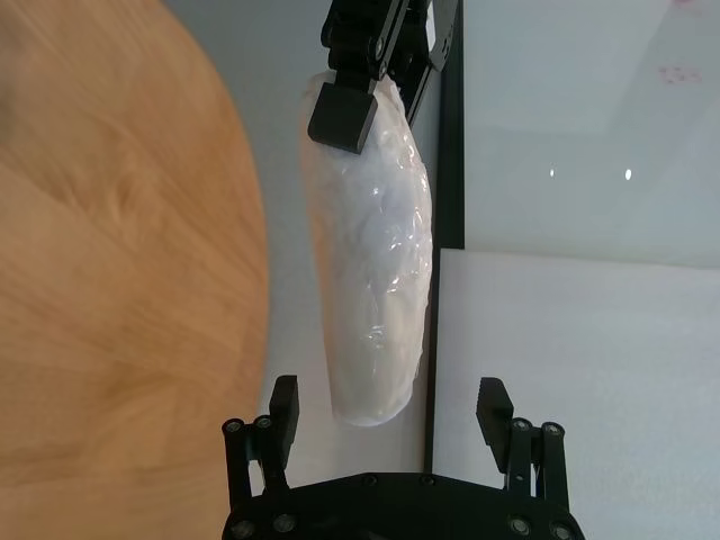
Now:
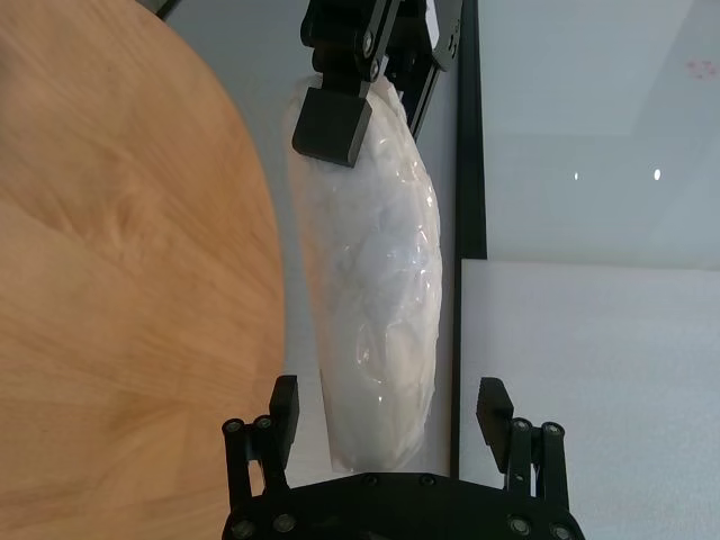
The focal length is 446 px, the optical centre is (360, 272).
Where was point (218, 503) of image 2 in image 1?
[205, 475]
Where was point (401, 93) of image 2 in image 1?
[399, 90]
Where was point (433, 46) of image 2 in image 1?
[430, 49]
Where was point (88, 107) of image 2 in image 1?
[93, 86]
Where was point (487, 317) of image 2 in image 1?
[464, 305]
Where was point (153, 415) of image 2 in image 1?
[145, 387]
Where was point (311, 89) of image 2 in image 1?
[325, 84]
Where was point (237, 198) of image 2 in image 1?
[228, 181]
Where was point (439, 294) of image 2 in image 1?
[429, 267]
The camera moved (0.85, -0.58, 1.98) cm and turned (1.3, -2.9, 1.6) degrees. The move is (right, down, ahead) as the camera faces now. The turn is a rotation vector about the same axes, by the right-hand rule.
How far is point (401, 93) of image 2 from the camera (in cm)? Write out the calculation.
Same point in image 1: (399, 90)
Lens distortion: small
Without the rotation = (399, 90) rotated by (-1.3, 2.9, -1.6) degrees = (416, 99)
Parallax in x = 416 − 401 = 15 px
Pixels from centre = 416 − 360 = 56 px
Depth = (focal length × move right − pixels from centre × move ahead) / parallax = (446 × 0.85 − 56 × 1.98) / 15 = (379.1 − 110.88) / 15 = 268.22 / 15 = 17.9 cm
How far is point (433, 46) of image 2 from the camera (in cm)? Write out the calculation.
Same point in image 1: (430, 49)
Lens distortion: small
Without the rotation = (430, 49) rotated by (-1.3, 2.9, -1.6) degrees = (446, 57)
Parallax in x = 446 − 433 = 13 px
Pixels from centre = 446 − 360 = 86 px
Depth = (focal length × move right − pixels from centre × move ahead) / parallax = (446 × 0.85 − 86 × 1.98) / 13 = (379.1 − 170.28) / 13 = 208.82 / 13 = 16.1 cm
